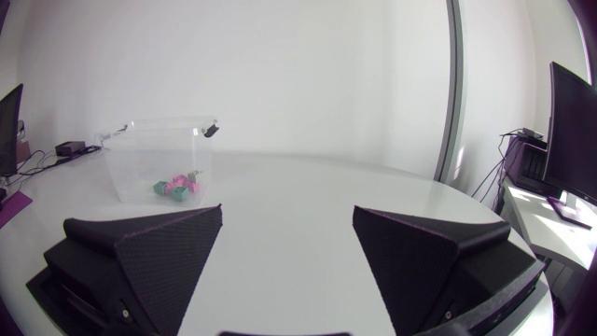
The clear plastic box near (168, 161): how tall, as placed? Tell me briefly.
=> It's 6.9 inches tall.
